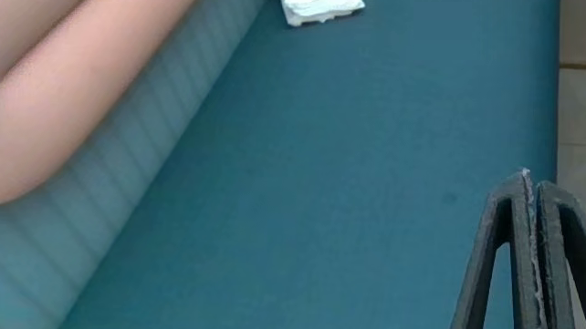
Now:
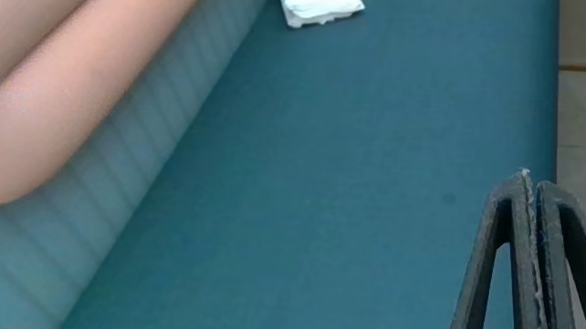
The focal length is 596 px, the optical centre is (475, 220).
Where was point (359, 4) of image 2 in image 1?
[359, 2]
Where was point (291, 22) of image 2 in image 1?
[291, 20]
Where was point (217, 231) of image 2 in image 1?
[217, 231]
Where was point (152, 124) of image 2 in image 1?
[152, 123]
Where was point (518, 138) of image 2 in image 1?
[519, 137]
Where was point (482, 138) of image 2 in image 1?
[482, 136]
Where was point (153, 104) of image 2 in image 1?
[153, 103]
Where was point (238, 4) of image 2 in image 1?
[238, 2]
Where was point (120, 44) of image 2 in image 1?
[118, 42]
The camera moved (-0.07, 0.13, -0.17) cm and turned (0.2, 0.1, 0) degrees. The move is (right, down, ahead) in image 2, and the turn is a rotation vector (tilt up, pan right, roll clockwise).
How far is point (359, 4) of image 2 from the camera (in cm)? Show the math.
Match in image 1: (359, 2)
Lens distortion: small
Without the rotation = (359, 2) rotated by (-0.2, -0.1, 0) degrees = (358, 4)
Disparity in x = 358 − 359 = -1 px, too small to triangulate
Depth ≈ 103.6 cm
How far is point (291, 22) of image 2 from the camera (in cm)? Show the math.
Match in image 1: (291, 20)
Lens distortion: small
Without the rotation = (291, 20) rotated by (-0.2, -0.1, 0) degrees = (290, 22)
Disparity in x = 290 − 291 = -1 px, too small to triangulate
Depth ≈ 101.4 cm
